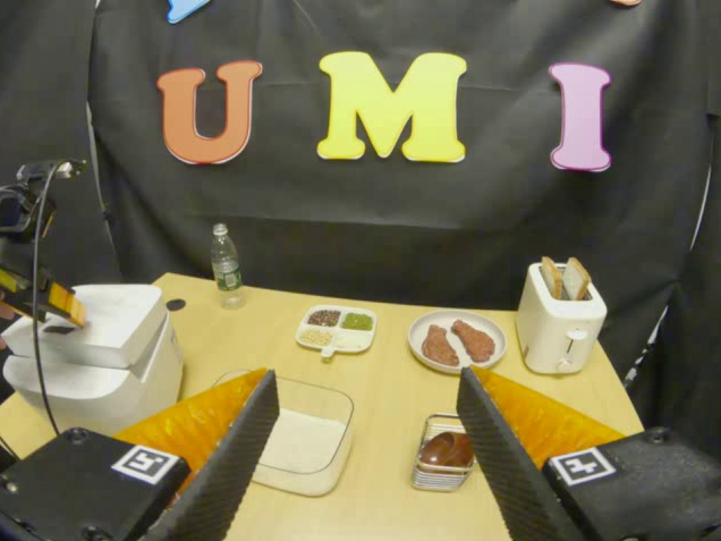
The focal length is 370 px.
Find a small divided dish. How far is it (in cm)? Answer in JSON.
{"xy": [337, 327], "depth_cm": 75.6}
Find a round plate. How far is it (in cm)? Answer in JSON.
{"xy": [448, 315], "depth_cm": 78.6}
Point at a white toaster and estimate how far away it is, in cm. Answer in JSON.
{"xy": [559, 324], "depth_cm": 54.3}
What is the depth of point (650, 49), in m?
0.668
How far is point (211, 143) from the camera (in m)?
0.853
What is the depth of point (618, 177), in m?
0.799
